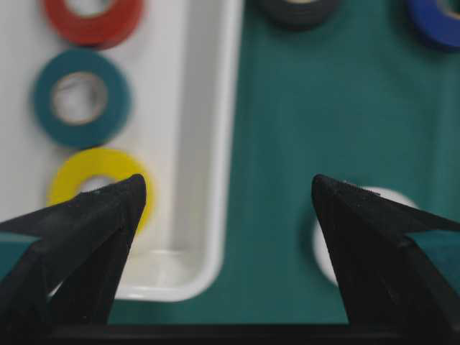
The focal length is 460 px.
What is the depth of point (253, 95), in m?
0.350
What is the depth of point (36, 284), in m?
0.092
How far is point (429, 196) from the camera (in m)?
0.343
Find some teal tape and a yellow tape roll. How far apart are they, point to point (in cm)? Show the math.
Teal tape: at (93, 133), depth ≈ 33.3 cm
Yellow tape roll: at (113, 164), depth ≈ 33.3 cm
Gap across the image ≈ 2.7 cm
Depth gap = 33.3 - 33.3 = 0.0 cm
Straight-line distance = √(gap across the image² + depth gap²) = √(2.7² + 0.0²) = 2.7 cm
